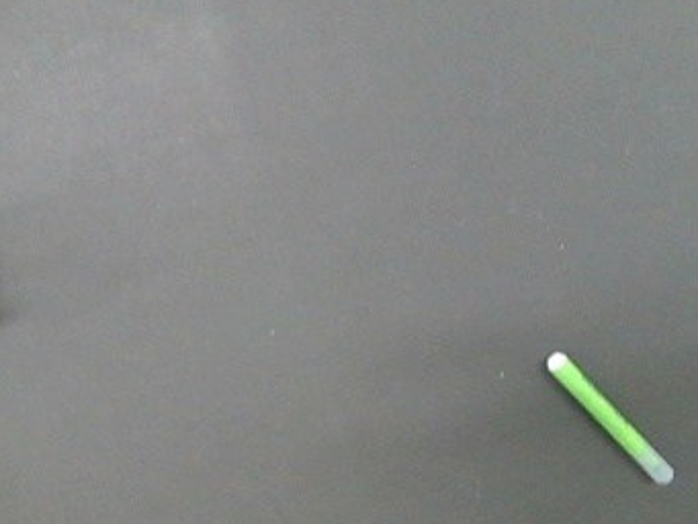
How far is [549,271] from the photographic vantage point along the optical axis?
1.962 ft

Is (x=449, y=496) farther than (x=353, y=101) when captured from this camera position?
Yes

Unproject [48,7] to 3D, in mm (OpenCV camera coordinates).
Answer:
(-215, -182, 559)

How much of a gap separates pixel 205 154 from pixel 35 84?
0.133 m

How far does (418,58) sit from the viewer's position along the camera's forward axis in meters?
0.575

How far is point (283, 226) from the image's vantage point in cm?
58.6

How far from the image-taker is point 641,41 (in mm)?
580

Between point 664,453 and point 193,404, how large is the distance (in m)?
0.363

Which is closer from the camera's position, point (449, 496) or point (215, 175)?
point (215, 175)

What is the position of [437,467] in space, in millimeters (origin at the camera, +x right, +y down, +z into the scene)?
(67, 160, 614)

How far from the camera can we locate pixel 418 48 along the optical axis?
1.882 ft

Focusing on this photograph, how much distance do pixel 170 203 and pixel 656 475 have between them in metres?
0.420

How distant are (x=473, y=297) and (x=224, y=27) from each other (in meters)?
0.266

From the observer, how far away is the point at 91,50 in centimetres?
56.4

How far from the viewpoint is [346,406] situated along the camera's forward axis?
605 mm

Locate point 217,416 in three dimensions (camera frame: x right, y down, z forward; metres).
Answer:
(-0.102, 0.119, 0.602)

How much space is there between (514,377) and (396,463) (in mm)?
112

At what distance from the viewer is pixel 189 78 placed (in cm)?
56.9

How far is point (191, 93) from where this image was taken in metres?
0.571

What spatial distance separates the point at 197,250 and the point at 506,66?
0.257 metres
